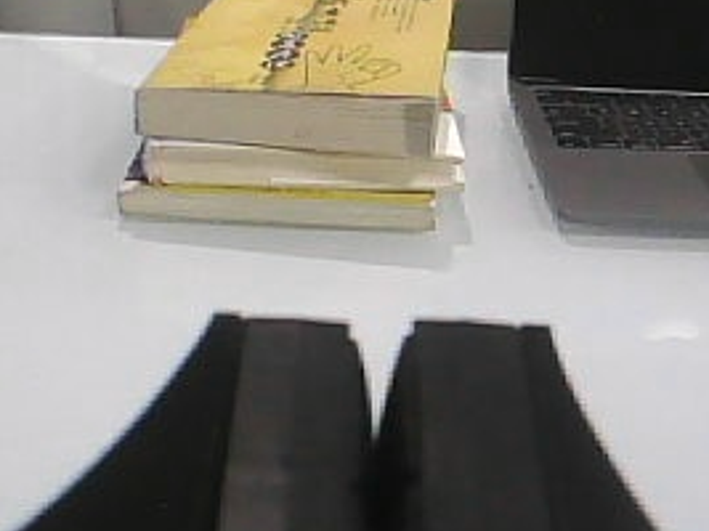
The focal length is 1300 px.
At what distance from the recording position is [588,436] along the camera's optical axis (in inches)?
3.86

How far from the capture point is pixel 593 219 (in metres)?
0.64

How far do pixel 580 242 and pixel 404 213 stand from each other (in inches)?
3.38

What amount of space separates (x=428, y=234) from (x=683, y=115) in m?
0.23

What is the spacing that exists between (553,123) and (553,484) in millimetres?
678

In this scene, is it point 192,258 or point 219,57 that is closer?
point 192,258

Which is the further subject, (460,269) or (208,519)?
(460,269)

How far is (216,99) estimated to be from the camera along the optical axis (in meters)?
0.62

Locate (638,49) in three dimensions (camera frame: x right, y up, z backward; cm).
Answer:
(18.2, 13.8, -82.0)

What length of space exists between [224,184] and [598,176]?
19.9cm

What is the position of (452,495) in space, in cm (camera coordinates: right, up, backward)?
(0.7, -1.5, -8.9)

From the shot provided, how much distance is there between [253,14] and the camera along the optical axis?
741mm

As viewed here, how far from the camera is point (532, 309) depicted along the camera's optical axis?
56.6 centimetres

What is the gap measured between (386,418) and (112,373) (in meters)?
0.41

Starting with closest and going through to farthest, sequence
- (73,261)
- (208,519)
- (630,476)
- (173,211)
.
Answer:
(208,519) < (630,476) < (73,261) < (173,211)

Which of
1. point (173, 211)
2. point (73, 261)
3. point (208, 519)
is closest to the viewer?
point (208, 519)

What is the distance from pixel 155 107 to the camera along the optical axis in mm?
621

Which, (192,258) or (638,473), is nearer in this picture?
(638,473)

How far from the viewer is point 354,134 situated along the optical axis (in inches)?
24.33

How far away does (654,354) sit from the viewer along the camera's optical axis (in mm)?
535

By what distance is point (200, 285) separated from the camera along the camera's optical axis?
0.57m

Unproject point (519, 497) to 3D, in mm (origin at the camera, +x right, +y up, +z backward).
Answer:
(11, -15, -90)

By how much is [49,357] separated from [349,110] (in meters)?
0.19
